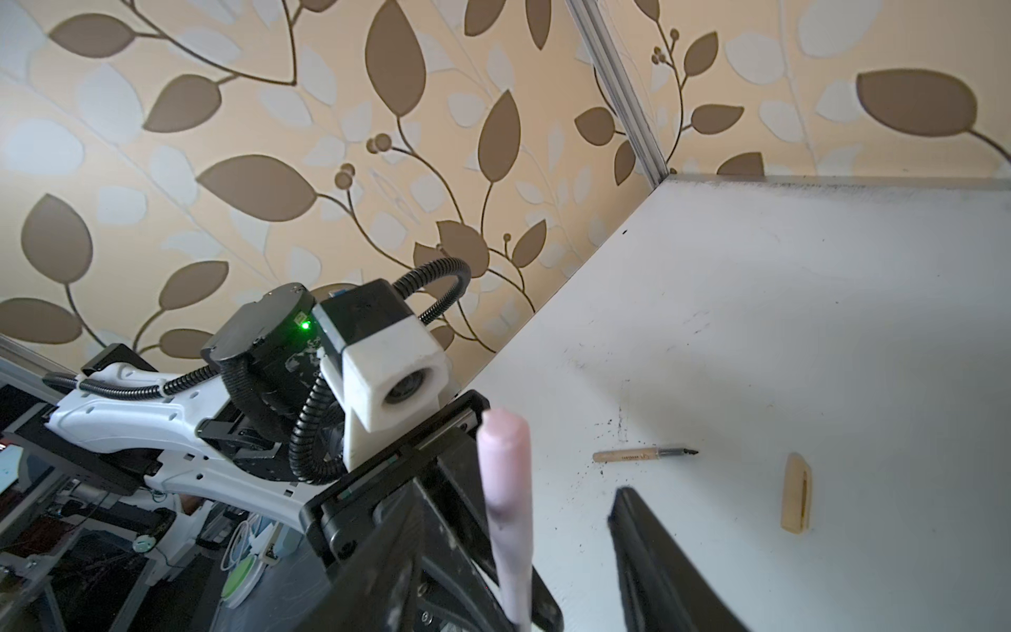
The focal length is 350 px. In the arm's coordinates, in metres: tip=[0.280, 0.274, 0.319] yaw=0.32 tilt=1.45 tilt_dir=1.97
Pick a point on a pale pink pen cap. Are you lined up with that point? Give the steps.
Pale pink pen cap: at (517, 569)
Where the gripper would land if lowered vertically: (514, 509)
Error right in the image ~ -0.016 m
Error up in the image ~ -0.002 m
Image right, in the arm's axes = (cos(yaw), sin(yaw)) = (cos(0.32), sin(0.32)) = (0.949, 0.315)
Image up, in the arm's axes = (-sin(yaw), cos(yaw)) = (-0.315, 0.949)
Move = error right * image right + error up * image up = -0.016 * (0.949, 0.315) + (-0.002) * (-0.315, 0.949) = (-0.015, -0.007) m
Target = tip + move = (0.280, 0.274) + (-0.015, -0.007) = (0.265, 0.267) m
Distance to move = sqrt((-0.015)**2 + (-0.007)**2) = 0.017 m
Lined up (within 0.02 m)? 0.017 < 0.02, so yes
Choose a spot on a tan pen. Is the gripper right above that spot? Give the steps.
Tan pen: at (647, 453)
Where the gripper would land if lowered vertically: (514, 509)
Error right in the image ~ -0.022 m, after correcting for the viewing angle (in raw pixels, the point is right of the landing spot)
Error up in the image ~ 0.193 m
Image right, in the arm's axes = (cos(yaw), sin(yaw)) = (cos(0.32), sin(0.32)) = (0.949, 0.315)
Image up, in the arm's axes = (-sin(yaw), cos(yaw)) = (-0.315, 0.949)
Move = error right * image right + error up * image up = -0.022 * (0.949, 0.315) + 0.193 * (-0.315, 0.949) = (-0.082, 0.176) m
Target = tip + move = (0.280, 0.274) + (-0.082, 0.176) = (0.198, 0.450) m
Distance to move = sqrt((-0.082)**2 + 0.176**2) = 0.194 m
Lined up (within 0.02 m)? 0.194 >= 0.02, so no
